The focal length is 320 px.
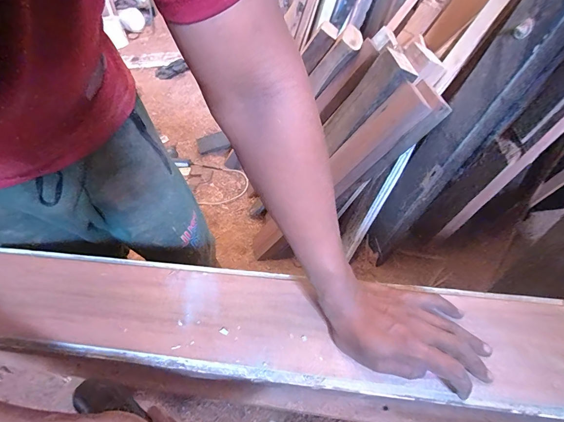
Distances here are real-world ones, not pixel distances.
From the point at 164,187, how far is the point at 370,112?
66.6 centimetres

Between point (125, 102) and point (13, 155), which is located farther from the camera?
point (125, 102)

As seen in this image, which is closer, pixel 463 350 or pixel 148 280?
pixel 463 350

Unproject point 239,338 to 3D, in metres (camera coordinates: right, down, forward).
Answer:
(-0.051, 0.152, 0.377)

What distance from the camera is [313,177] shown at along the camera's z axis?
0.280 meters

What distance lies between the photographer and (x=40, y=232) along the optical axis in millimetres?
519

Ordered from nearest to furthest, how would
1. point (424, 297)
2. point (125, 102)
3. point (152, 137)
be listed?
point (424, 297), point (125, 102), point (152, 137)

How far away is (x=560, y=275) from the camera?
3.212 feet

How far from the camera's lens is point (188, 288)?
16.53 inches

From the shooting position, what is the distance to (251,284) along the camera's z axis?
1.405 ft

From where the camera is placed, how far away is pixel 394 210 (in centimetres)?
117.0

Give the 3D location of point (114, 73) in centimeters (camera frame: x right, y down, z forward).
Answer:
(-24.8, -20.2, 47.6)

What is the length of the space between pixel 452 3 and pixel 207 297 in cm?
124.9

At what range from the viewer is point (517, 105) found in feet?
2.496

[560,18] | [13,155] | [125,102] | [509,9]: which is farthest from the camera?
[509,9]

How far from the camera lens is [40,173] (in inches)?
17.43

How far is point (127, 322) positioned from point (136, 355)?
0.042 metres

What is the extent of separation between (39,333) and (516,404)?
54.9cm

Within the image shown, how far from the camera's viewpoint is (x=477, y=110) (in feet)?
2.791

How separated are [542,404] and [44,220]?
2.262 feet

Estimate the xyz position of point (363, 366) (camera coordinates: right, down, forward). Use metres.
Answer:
(0.090, 0.175, 0.357)

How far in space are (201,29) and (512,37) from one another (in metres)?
0.857

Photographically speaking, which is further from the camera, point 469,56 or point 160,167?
point 469,56
